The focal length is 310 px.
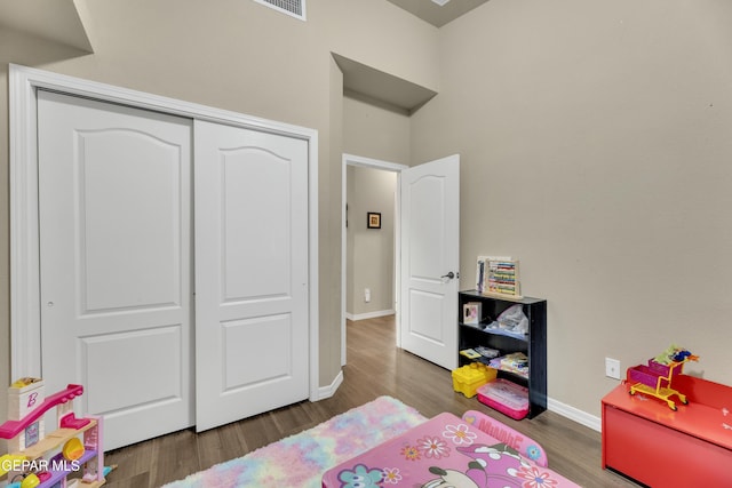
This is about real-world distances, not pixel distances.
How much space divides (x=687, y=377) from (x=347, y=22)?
130 inches

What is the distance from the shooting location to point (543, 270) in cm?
238

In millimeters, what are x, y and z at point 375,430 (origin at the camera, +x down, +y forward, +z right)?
(1228, 2031, 64)

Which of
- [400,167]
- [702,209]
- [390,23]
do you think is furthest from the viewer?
[400,167]

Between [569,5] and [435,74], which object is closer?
[569,5]

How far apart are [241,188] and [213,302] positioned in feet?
2.62

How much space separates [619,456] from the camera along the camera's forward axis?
167cm

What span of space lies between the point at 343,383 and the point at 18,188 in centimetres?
245

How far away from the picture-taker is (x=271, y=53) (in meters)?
2.20

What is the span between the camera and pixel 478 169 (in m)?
2.83

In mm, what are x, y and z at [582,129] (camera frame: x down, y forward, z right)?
(-798, 2152, 1513)

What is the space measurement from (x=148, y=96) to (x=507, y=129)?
2598 millimetres

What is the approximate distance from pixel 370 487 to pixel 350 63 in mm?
2829

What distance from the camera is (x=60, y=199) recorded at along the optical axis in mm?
1670

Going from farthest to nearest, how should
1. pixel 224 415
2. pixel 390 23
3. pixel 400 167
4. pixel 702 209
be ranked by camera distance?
pixel 400 167, pixel 390 23, pixel 224 415, pixel 702 209

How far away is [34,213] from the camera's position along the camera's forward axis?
63.4 inches

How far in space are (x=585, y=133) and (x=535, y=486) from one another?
7.05 feet

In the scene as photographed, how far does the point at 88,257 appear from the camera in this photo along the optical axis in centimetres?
174

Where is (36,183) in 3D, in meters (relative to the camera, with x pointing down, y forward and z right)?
(-0.32, 1.61, -1.72)

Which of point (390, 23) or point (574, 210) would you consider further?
point (390, 23)

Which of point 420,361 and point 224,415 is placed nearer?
point 224,415

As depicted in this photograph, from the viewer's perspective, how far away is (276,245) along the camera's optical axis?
2.28 meters

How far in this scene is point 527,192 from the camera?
247 cm
